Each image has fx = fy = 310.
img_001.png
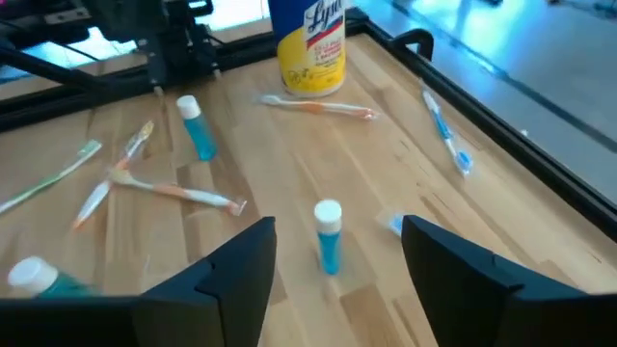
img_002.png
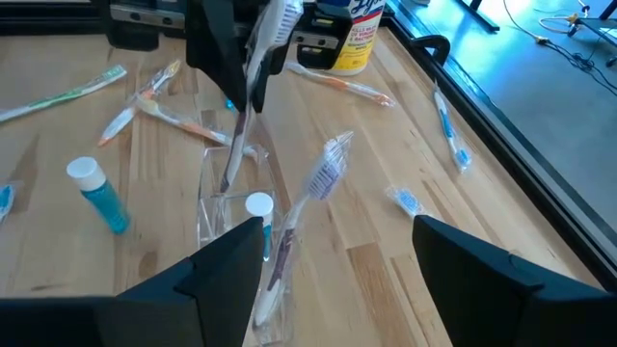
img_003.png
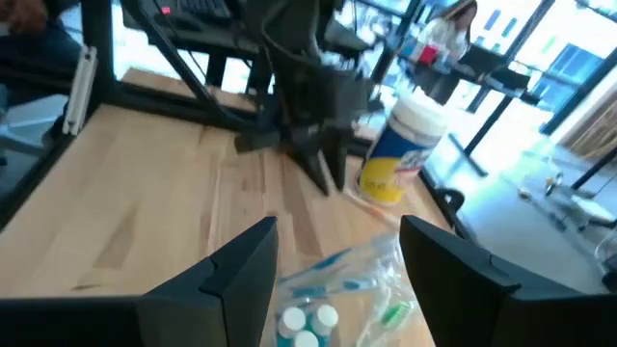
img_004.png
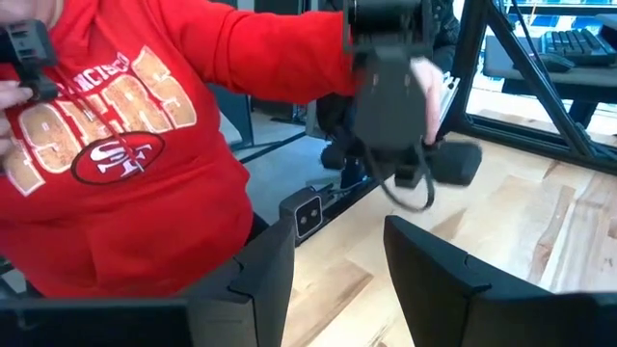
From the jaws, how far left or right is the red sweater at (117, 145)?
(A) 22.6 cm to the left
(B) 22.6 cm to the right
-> A
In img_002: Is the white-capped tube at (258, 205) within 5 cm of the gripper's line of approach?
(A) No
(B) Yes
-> A
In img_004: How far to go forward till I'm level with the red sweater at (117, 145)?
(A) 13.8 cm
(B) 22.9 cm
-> B
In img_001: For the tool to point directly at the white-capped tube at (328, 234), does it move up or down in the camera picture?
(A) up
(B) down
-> B
